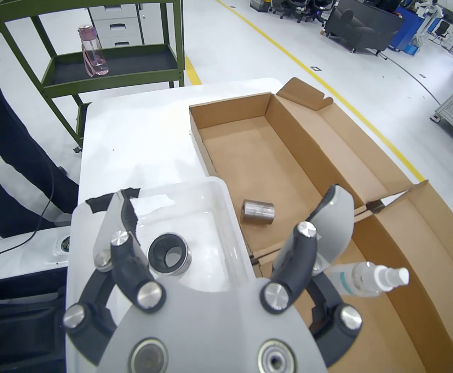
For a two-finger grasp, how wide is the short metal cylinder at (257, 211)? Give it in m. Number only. 0.040
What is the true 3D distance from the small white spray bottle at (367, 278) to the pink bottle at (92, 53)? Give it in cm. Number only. 121.3
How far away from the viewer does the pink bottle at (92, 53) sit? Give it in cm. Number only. 76.8
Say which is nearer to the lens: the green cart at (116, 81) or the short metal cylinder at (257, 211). short metal cylinder
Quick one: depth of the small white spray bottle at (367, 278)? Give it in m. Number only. 0.169
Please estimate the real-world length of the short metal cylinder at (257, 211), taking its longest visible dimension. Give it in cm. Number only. 5.6
